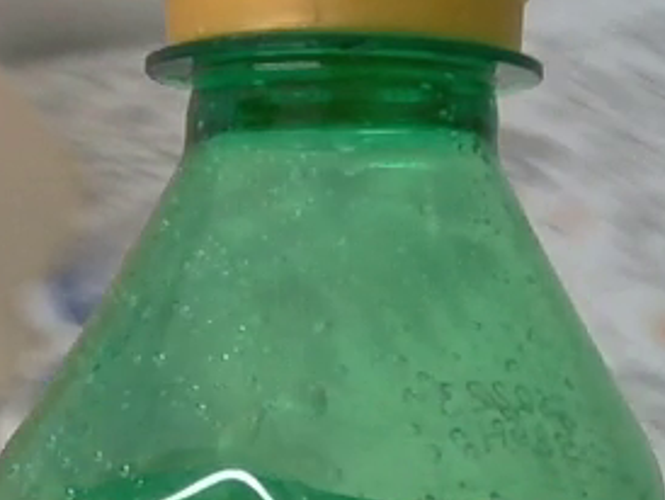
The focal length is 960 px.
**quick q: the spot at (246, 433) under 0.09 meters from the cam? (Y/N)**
Y

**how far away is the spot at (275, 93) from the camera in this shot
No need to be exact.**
7 centimeters

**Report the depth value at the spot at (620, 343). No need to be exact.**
41 centimeters

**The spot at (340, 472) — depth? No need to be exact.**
6 centimeters

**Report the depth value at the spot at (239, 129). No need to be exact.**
8 centimeters

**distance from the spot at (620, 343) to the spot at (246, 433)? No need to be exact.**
38 centimeters

